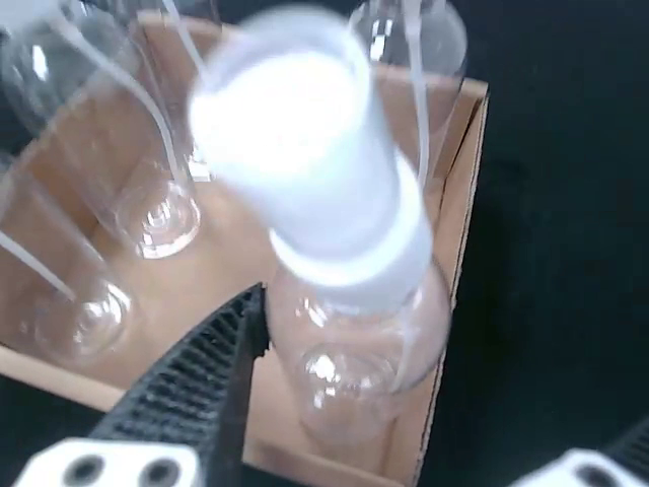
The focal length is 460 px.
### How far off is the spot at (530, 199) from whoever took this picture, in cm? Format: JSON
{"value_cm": 21.7}

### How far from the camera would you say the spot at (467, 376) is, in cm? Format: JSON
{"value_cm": 17.6}

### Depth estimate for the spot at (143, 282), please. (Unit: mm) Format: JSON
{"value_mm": 194}

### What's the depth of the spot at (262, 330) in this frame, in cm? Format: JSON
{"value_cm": 11.4}

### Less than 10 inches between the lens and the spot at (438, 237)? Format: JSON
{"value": true}

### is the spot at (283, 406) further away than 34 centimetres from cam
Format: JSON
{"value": false}

